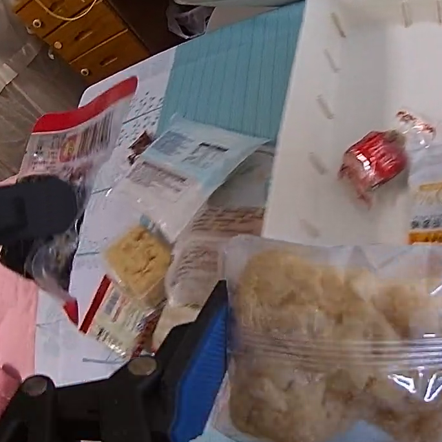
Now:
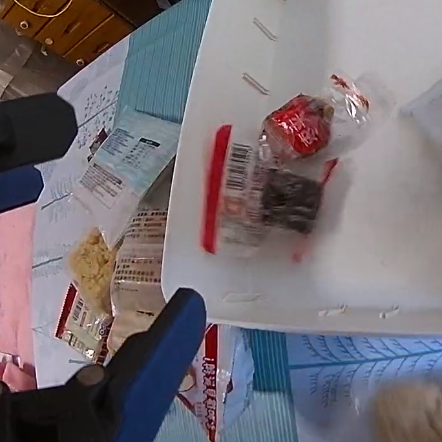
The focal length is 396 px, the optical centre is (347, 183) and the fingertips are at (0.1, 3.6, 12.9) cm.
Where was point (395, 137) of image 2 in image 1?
out of view
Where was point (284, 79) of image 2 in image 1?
[347, 107]
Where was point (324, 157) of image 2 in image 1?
[399, 179]
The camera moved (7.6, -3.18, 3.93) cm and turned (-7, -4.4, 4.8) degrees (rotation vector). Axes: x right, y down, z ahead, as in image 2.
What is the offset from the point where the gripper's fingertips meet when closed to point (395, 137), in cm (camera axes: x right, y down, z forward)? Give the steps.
In image 1: out of view, so can't triangulate
Depth by eye ≈ 28.0 cm
Right of the camera = (x - centre x) × depth / focal length = (395 - 347) × 28.0 / 396 = 3.4 cm
Down from the camera = (y - centre y) × depth / focal length = (137 - 183) × 28.0 / 396 = -3.3 cm
Offset = (right, down, depth) - fingertips = (3.4, -3.3, 28.0) - (0.1, 3.6, 12.9) = (3.3, -6.9, 15.1) cm
Between the fingers? no
